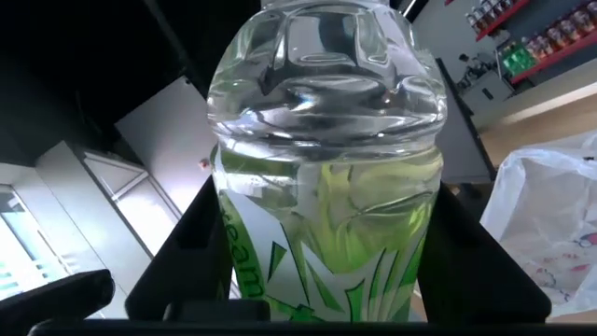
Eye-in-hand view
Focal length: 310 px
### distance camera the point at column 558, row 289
40.4 cm

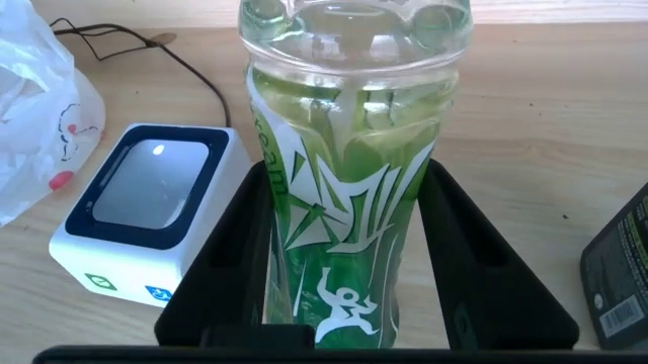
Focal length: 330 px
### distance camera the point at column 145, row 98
40.1 cm

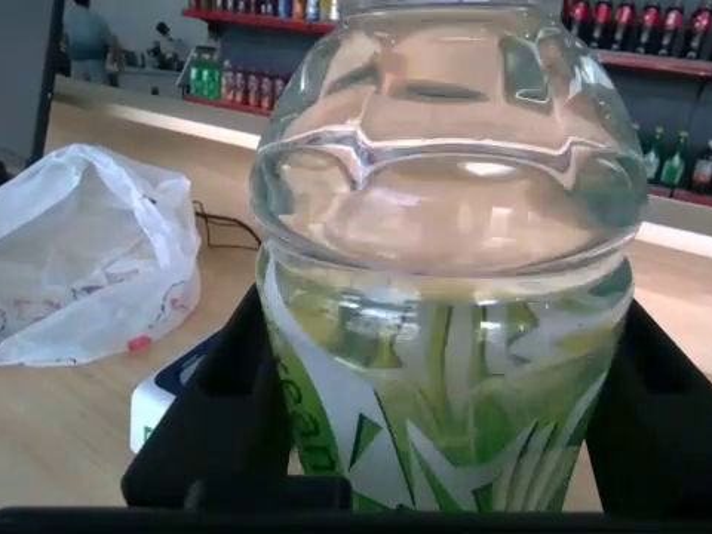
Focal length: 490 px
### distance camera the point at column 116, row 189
57.2 cm

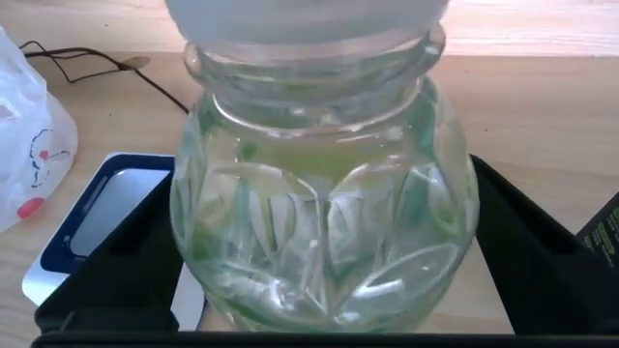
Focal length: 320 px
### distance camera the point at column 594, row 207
24.8 cm

